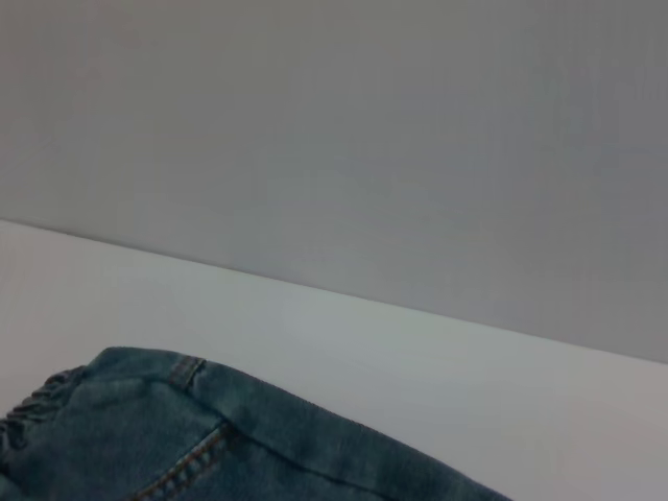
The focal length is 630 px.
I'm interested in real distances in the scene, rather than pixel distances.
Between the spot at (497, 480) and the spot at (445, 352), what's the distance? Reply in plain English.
The straight-line distance between the spot at (497, 480) and the spot at (445, 352) is 106 millimetres.

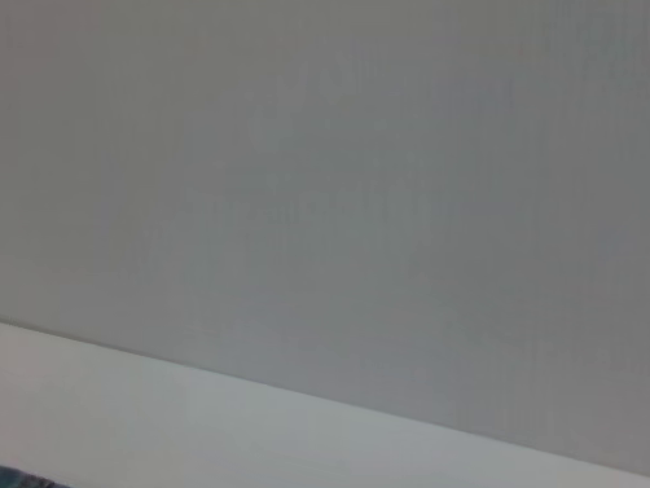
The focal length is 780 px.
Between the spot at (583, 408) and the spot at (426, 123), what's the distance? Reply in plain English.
The straight-line distance between the spot at (583, 408) and the spot at (426, 123) is 157 millimetres.

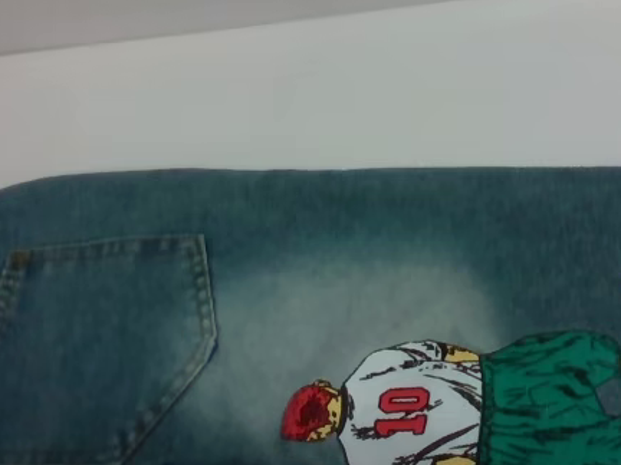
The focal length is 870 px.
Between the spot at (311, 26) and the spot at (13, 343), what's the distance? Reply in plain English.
The straight-line distance between the spot at (311, 26) and the spot at (13, 343) is 239 millimetres.

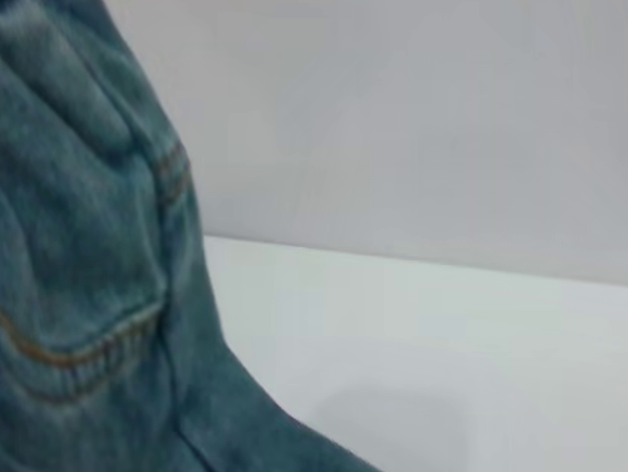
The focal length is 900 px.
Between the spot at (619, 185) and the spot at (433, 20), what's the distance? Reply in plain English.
The straight-line distance between the spot at (619, 185) and the spot at (433, 20) is 101 millimetres.

